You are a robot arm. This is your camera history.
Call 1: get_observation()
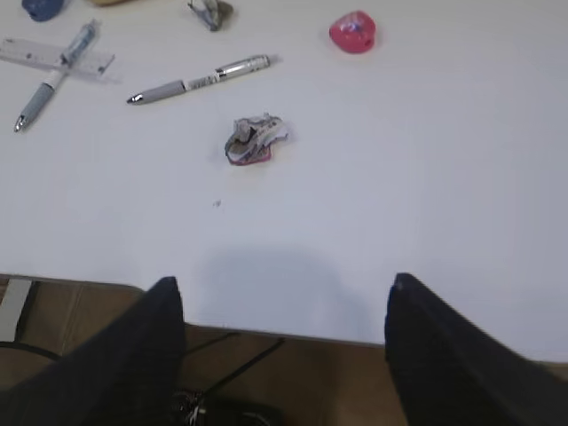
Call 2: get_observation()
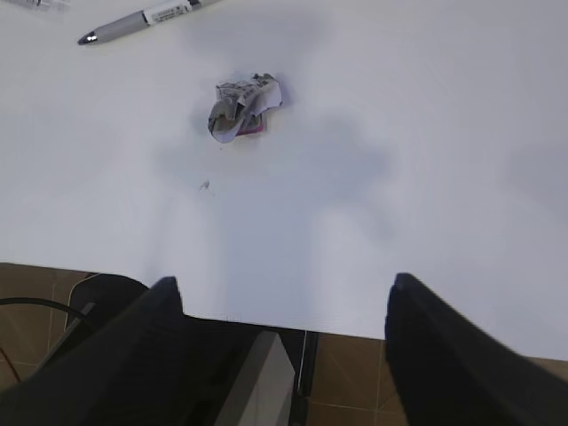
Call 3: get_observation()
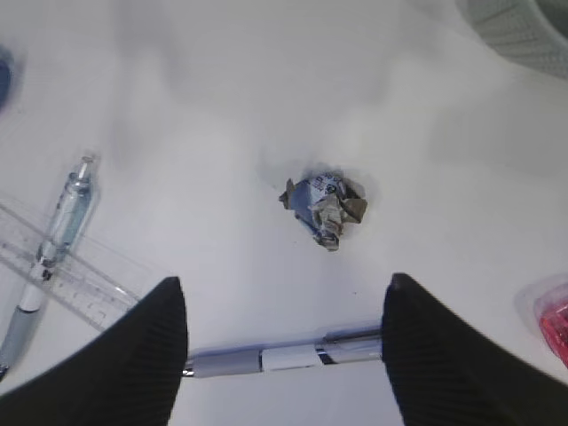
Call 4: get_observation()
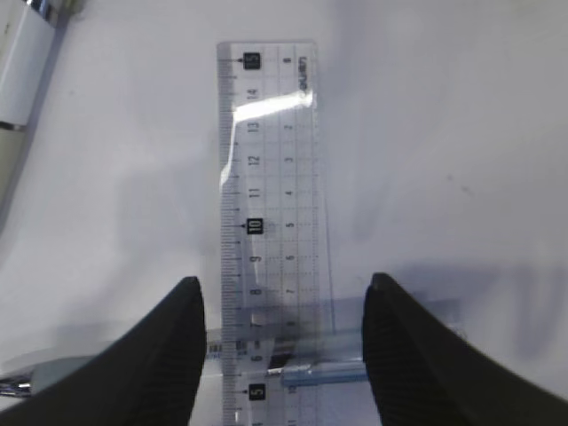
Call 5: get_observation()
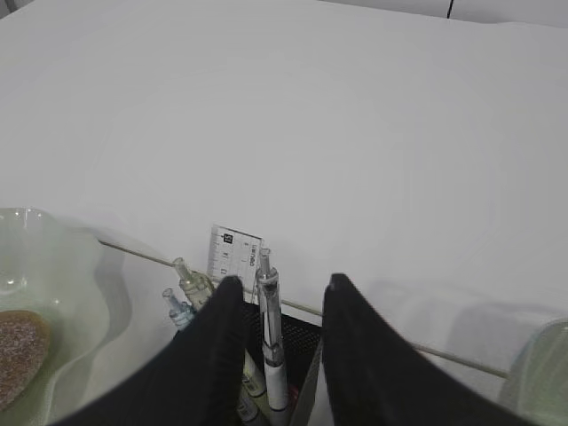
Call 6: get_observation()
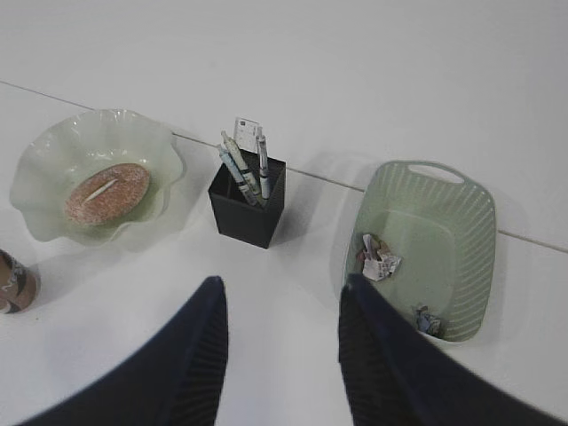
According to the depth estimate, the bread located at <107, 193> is 56 centimeters from the camera.
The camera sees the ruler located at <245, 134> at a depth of 52 centimeters.
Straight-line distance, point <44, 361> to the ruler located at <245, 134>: 35 centimeters.
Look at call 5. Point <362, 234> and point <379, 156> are 11 centimeters apart.
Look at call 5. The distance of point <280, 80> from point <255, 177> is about 19 centimeters.
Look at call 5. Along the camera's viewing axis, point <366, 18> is 71 centimeters out.
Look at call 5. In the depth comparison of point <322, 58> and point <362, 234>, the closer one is point <362, 234>.
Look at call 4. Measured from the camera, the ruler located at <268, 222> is 14 centimeters away.
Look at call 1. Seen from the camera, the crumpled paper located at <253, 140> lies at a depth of 35 centimeters.
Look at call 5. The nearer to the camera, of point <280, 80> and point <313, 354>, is point <313, 354>.
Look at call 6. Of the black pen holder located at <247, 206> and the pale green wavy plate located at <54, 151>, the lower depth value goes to the black pen holder.
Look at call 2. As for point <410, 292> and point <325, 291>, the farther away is point <325, 291>.
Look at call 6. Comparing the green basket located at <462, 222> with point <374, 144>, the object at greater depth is point <374, 144>.
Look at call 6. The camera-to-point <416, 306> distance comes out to 54 centimeters.
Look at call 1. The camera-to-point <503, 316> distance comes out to 30 centimeters.
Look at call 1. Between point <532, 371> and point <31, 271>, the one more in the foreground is point <532, 371>.
